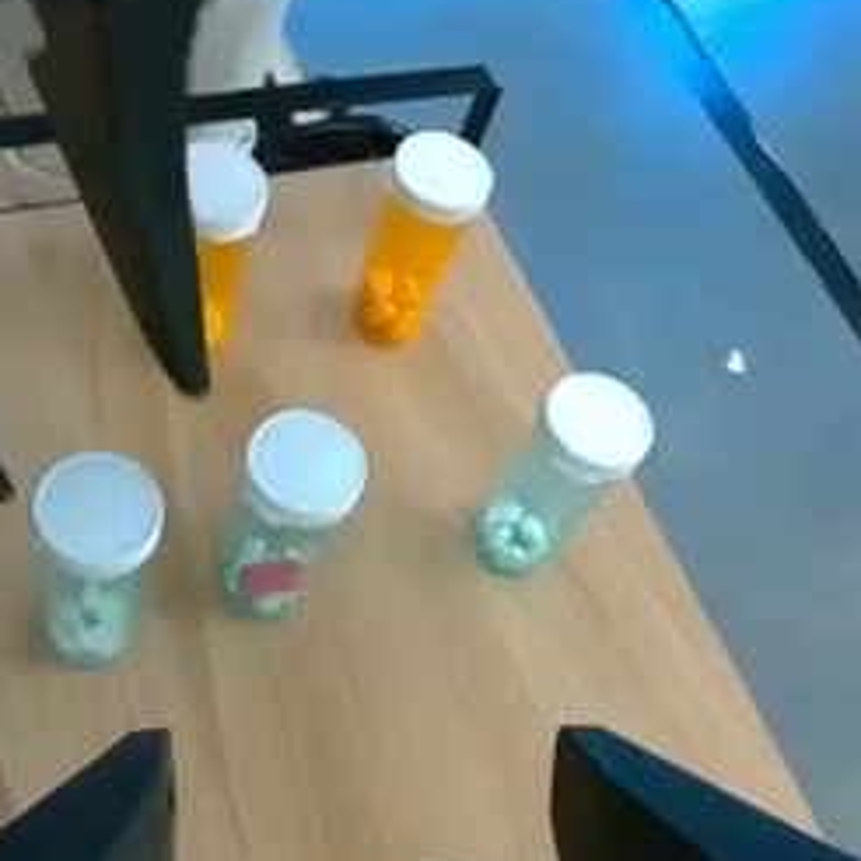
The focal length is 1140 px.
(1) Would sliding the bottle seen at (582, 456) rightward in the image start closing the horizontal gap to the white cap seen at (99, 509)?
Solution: no
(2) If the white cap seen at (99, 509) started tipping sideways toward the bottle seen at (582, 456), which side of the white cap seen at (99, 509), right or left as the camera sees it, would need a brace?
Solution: right
